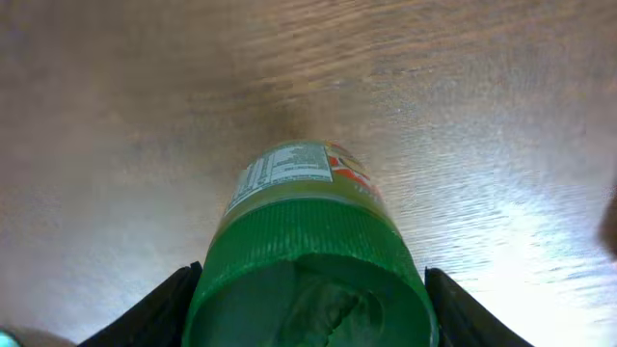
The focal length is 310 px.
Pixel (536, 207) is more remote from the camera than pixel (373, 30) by 26 mm.
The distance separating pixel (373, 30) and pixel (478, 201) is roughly 123 mm.
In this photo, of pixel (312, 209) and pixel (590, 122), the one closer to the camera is pixel (312, 209).
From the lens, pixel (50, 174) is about 199 mm away.
